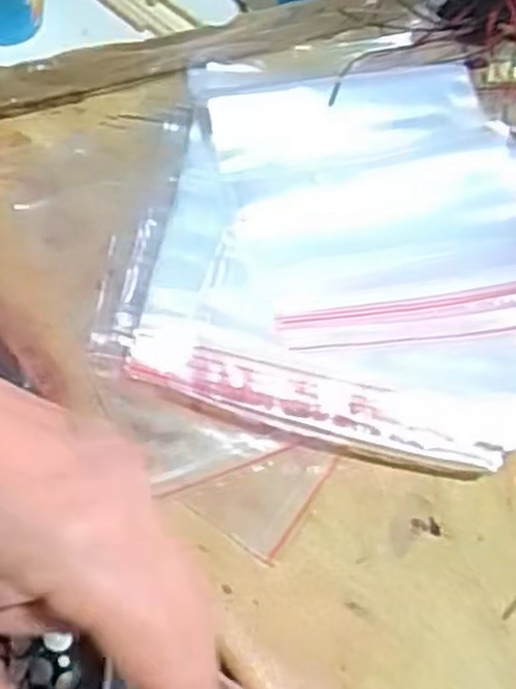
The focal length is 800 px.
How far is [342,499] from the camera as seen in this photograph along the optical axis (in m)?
0.31

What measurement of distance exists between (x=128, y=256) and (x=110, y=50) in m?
0.11

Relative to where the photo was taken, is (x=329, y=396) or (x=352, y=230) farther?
(x=352, y=230)

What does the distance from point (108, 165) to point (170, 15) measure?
0.406 feet

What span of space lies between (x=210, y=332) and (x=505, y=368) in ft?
0.38

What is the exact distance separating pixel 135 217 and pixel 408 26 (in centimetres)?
21.6

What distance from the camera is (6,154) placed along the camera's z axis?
0.37m

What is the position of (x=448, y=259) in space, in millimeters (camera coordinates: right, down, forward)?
(81, -37, 361)

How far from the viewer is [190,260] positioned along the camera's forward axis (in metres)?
0.35

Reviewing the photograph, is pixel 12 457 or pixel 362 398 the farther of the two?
pixel 362 398

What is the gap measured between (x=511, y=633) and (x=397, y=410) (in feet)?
0.28

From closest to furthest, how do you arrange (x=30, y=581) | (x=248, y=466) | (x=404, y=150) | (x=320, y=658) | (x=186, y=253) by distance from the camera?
1. (x=30, y=581)
2. (x=320, y=658)
3. (x=248, y=466)
4. (x=186, y=253)
5. (x=404, y=150)

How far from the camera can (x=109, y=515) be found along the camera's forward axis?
0.20 metres

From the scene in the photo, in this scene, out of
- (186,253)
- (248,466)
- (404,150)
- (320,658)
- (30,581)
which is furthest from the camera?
(404,150)

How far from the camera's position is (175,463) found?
301mm

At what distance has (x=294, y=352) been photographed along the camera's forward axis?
1.034 feet

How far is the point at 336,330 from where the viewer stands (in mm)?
326

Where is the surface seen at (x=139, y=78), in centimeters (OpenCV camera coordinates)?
(-6.2, -13.8, 40.6)

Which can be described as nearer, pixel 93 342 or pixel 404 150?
pixel 93 342

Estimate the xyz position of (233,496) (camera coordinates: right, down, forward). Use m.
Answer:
(-0.010, 0.057, 0.301)

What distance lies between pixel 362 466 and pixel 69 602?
15.3cm

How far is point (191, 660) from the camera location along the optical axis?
0.20m

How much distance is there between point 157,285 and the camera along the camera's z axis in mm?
339
